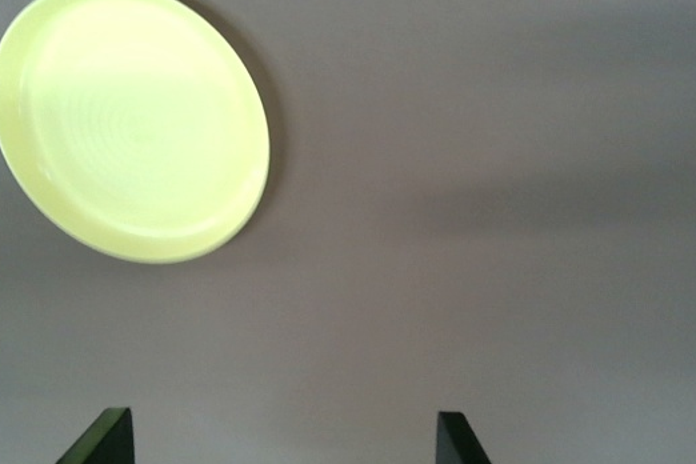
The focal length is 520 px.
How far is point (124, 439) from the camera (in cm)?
14.3
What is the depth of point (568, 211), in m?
0.345
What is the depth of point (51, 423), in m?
0.494
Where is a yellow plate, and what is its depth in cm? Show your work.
Pixel: (130, 115)
Edges: (21, 13), (238, 230)
Apparent size = sqrt((238 - 21)^2 + (230 - 13)^2) = 307 px
Real size: about 18.8 cm
Distance = focal length * real size / apparent size = 520 * 18.8 / 307 = 31.8 cm
